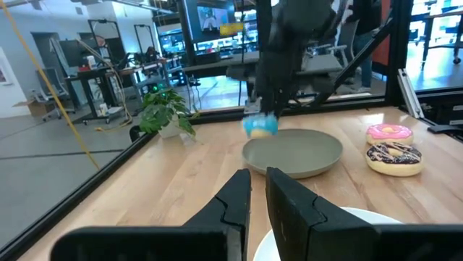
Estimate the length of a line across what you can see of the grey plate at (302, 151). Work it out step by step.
Physical size: about 18.9 cm
Opposite edges: (242, 153), (341, 153)
Size in pixels = 341 - 242 = 99 px
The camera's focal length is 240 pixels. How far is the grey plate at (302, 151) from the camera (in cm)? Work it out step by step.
Depth = focal length * physical size / size in pixels = 240 * 18.9 / 99 = 45.8 cm
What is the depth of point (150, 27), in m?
4.169
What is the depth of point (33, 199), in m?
2.039
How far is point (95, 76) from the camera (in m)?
3.572
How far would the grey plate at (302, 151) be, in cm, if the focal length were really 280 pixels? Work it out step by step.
Depth = focal length * physical size / size in pixels = 280 * 18.9 / 99 = 53.5 cm
